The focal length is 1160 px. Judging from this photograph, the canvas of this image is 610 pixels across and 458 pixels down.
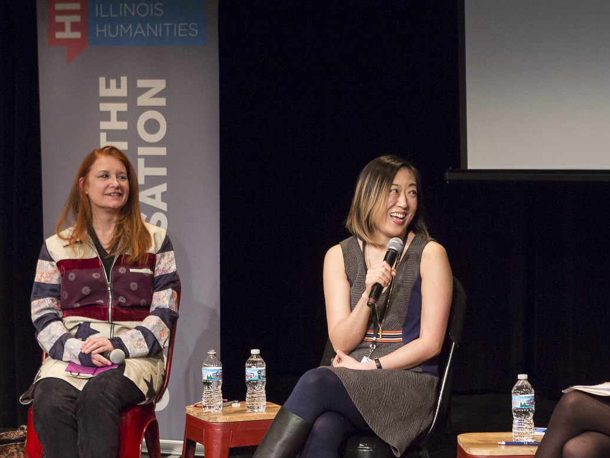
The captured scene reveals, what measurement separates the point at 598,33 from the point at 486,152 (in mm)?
709

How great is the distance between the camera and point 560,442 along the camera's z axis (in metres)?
2.83

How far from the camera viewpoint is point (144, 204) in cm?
487

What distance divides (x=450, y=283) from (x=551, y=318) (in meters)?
3.17

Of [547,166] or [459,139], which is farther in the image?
[459,139]

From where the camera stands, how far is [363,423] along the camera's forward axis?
3.14 metres

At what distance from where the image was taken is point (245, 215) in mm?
6826

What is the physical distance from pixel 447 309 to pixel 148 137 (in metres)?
1.98

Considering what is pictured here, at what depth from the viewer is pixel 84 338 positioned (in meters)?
3.77

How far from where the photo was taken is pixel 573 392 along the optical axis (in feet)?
9.50

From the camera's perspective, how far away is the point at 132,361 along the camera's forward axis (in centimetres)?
369

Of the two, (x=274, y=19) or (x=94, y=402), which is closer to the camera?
(x=94, y=402)

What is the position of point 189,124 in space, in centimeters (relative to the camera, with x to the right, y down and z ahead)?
(-48, -43, 484)

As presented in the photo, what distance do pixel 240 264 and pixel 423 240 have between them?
3439 millimetres

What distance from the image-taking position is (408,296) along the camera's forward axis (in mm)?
3391

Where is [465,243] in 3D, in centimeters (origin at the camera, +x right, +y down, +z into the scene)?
(92, 8, 660)

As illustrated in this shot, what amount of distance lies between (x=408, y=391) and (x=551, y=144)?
6.95 ft

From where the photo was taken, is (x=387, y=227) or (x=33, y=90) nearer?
(x=387, y=227)

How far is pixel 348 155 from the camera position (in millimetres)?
6767

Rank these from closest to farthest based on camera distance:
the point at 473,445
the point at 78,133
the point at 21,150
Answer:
the point at 473,445 < the point at 78,133 < the point at 21,150

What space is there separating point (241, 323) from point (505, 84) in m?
2.47

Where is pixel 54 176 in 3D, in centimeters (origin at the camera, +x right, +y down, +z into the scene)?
(-106, -22, 499)

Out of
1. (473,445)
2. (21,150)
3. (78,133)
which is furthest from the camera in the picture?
(21,150)
